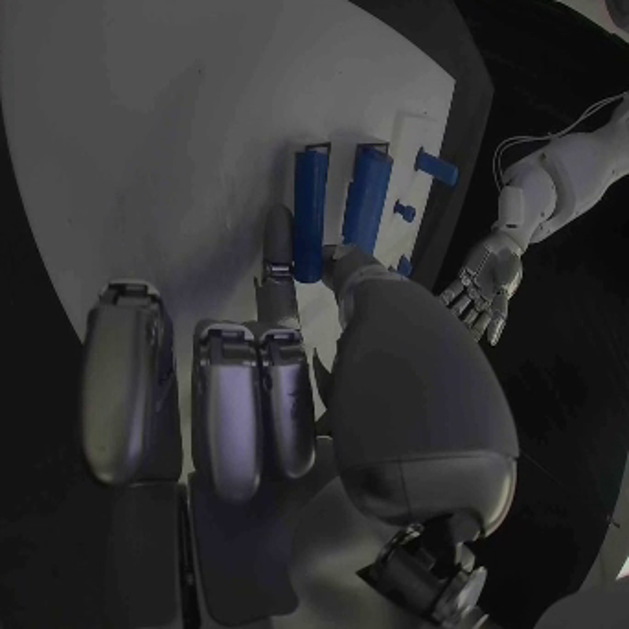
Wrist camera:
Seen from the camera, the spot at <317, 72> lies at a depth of 4 in.
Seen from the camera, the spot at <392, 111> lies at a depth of 7 in.
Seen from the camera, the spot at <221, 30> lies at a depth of 3 in.
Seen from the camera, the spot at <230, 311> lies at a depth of 6 in.
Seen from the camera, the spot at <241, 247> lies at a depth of 5 in.
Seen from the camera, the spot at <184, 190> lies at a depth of 4 in.
